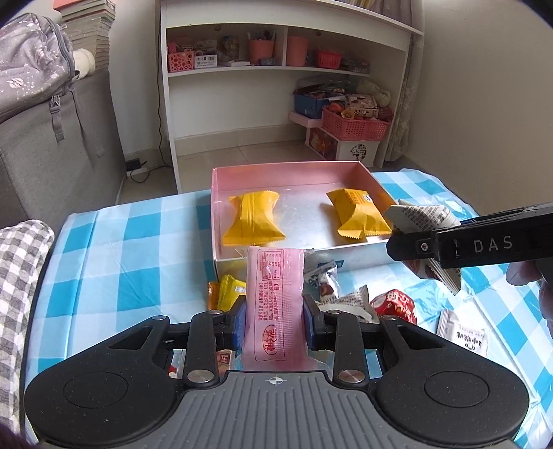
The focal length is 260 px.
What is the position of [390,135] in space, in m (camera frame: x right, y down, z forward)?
(0.540, -0.494, 1.071)

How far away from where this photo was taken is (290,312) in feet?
0.42

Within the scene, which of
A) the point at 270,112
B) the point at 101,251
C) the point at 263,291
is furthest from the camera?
the point at 270,112

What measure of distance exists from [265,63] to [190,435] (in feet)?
3.78

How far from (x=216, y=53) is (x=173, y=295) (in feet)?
3.31

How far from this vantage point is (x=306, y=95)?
1.10m

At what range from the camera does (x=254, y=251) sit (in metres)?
0.15

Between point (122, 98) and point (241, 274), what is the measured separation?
1058mm

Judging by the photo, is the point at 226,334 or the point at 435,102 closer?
the point at 226,334

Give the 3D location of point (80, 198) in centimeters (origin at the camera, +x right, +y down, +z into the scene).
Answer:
(-47.3, -9.8, 48.2)

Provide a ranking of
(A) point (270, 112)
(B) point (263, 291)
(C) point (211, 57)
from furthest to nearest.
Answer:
(A) point (270, 112)
(C) point (211, 57)
(B) point (263, 291)

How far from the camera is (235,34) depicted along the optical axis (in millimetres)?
845

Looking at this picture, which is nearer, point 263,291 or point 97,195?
point 263,291

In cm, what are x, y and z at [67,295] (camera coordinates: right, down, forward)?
(-26.0, 7.0, 23.7)

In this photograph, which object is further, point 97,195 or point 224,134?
point 224,134

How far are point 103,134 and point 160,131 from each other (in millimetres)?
331

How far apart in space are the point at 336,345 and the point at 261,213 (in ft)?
0.77

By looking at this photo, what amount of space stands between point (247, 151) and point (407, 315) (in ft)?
3.84

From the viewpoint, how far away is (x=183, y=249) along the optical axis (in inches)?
12.31

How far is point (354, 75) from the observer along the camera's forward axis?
1.01m

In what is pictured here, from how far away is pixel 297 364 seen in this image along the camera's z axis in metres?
0.12

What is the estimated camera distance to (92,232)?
0.32 metres

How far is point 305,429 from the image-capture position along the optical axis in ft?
0.14
